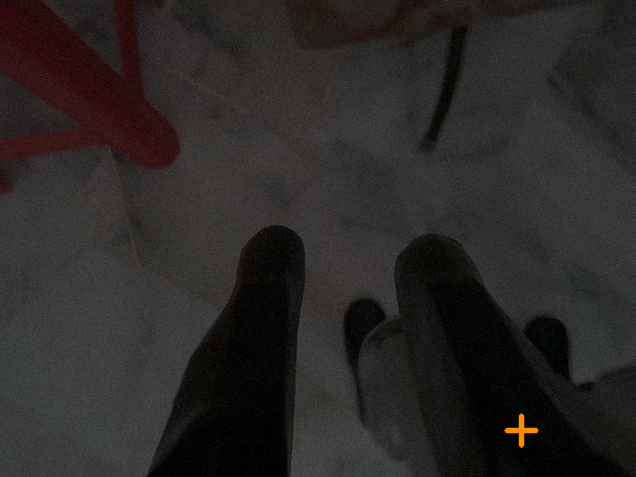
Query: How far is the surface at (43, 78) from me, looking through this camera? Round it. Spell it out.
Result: Seventeen inches
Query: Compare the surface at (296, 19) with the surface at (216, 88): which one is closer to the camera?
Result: The surface at (296, 19)
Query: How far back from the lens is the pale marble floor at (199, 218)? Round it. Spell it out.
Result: Twenty-six inches
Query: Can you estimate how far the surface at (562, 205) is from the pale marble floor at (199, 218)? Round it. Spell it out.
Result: Twenty-three inches
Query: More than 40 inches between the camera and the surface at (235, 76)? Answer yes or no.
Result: No
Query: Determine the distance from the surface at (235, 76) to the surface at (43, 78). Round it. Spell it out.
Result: Thirteen inches
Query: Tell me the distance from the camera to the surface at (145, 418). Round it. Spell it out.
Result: Twenty-five inches
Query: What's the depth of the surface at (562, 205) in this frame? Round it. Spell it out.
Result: Twenty-six inches
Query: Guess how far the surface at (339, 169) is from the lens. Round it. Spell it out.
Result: Twenty-six inches
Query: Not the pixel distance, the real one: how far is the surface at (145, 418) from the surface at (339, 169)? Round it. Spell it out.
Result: Twenty inches
